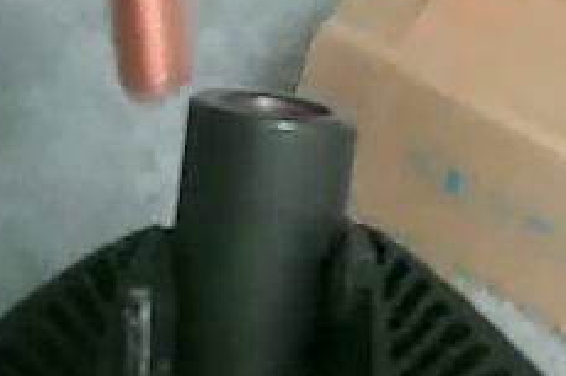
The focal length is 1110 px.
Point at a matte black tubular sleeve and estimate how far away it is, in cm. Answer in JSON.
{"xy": [269, 158], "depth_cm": 10.9}
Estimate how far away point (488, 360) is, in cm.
10.1
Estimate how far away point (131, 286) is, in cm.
10.7
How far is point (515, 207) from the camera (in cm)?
26.6
